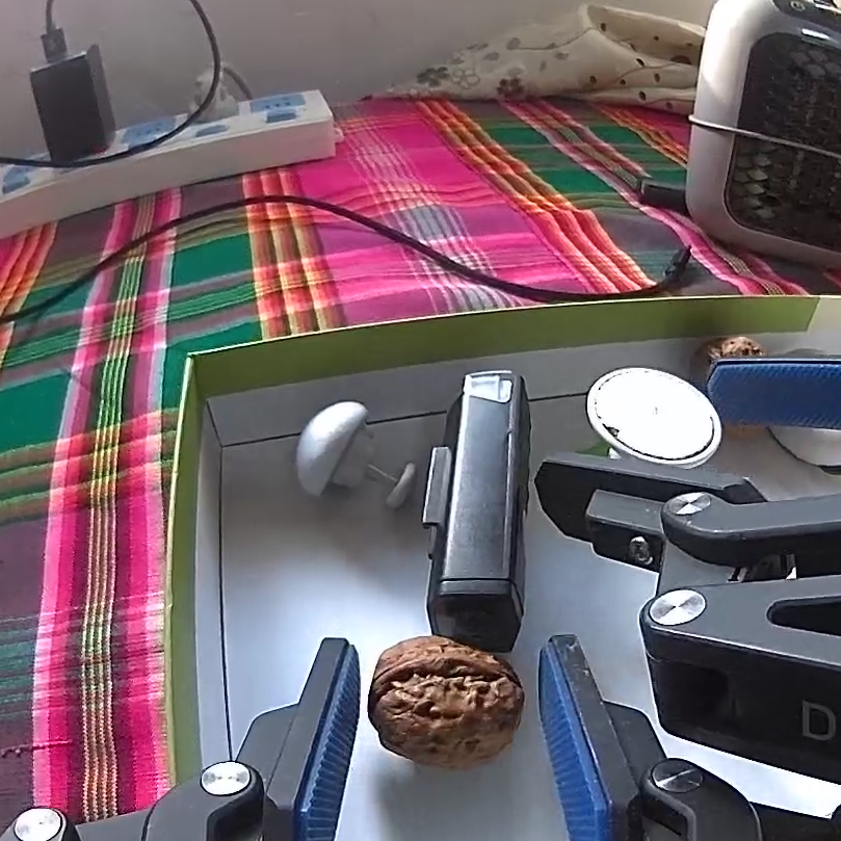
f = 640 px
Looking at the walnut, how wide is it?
Looks like 1.1 inches.
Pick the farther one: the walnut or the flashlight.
I think the flashlight.
